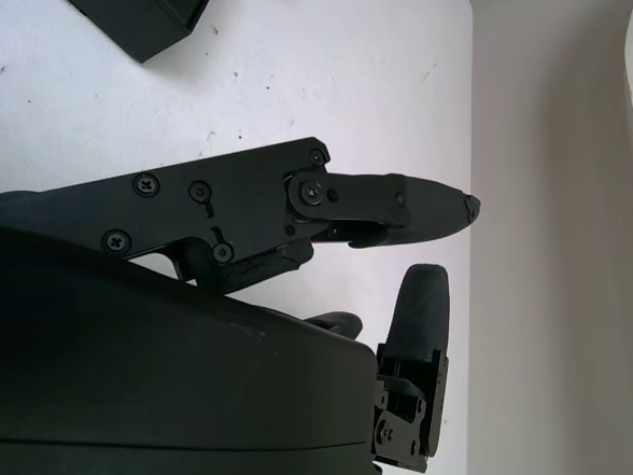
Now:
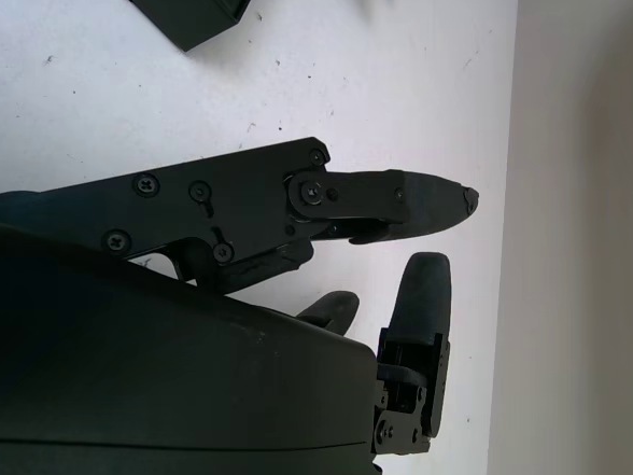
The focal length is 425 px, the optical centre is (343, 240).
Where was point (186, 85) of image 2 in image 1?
[144, 95]
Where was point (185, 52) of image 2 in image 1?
[142, 63]
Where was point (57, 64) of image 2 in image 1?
[11, 74]
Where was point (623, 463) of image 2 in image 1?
[597, 453]
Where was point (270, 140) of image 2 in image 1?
[231, 148]
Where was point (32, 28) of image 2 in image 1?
out of view
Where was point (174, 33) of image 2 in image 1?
[129, 45]
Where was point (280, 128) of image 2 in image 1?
[240, 137]
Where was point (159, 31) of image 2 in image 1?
[115, 44]
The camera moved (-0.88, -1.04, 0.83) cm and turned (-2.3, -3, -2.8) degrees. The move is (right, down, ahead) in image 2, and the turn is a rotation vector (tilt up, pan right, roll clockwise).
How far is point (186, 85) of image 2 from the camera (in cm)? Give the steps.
Match in image 1: (144, 95)
Lens distortion: small
Without the rotation = (144, 95) rotated by (2.3, 3, 2.8) degrees = (175, 70)
Disparity in y = 70 − 85 = -15 px
Pixels from centre = 70 − 240 = -170 px
Depth = (focal length × move down − pixels from centre × move ahead) ÷ disparity = (425 × (-1.04) − (-170) × 0.83) ÷ (-15) = (-442 − (-141.1)) ÷ (-15) = -300.9 ÷ (-15) = 20.1 cm
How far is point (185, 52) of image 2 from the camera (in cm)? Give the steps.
Match in image 1: (142, 63)
Lens distortion: small
Without the rotation = (142, 63) rotated by (2.3, 3, 2.8) degrees = (174, 38)
Disparity in y = 38 − 52 = -14 px
Pixels from centre = 38 − 240 = -202 px
Depth = (focal length × move down − pixels from centre × move ahead) ÷ disparity = (425 × (-1.04) − (-202) × 0.83) ÷ (-14) = (-442 − (-167.66)) ÷ (-14) = -274.34 ÷ (-14) = 19.6 cm
